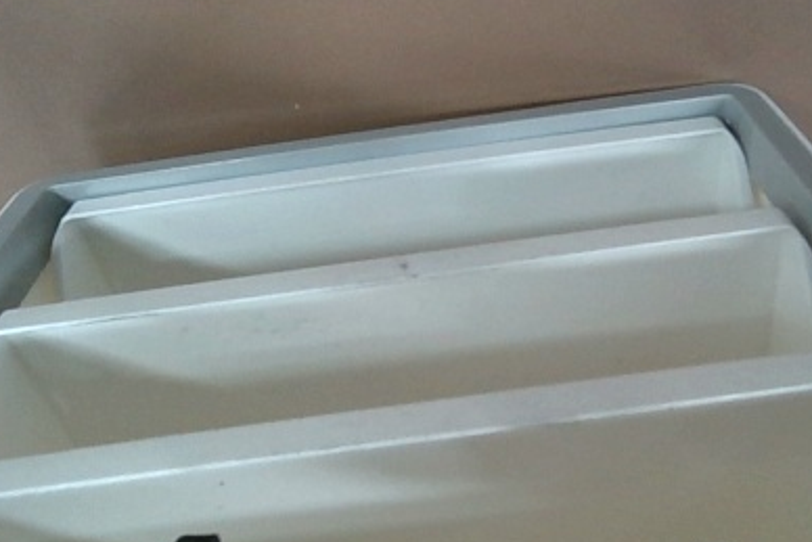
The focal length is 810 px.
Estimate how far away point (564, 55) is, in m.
0.30
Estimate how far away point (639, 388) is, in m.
0.20
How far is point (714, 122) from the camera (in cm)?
30.3
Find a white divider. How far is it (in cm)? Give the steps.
Location: (388, 206)
Endpoints: (56, 251), (744, 159)
Size in the image = sqrt((744 - 56)^2 + (251 - 159)^2) = 694 px
Physical size ≈ 25.7 cm
Distance from the camera = focal length * physical size / size in the image = 810 * 25.7 / 694 = 30.0 cm
